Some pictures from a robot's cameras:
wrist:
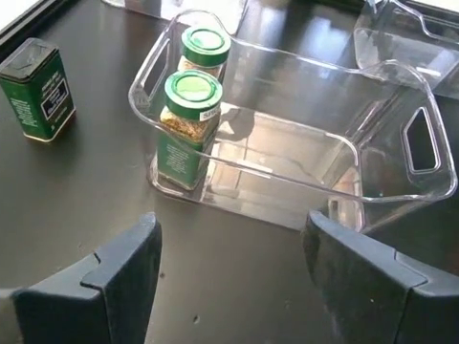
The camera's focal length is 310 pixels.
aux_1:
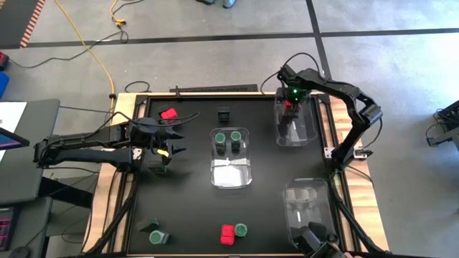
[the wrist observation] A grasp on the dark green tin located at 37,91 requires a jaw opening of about 57 millimetres.
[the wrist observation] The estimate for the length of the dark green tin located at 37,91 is 89 millimetres.
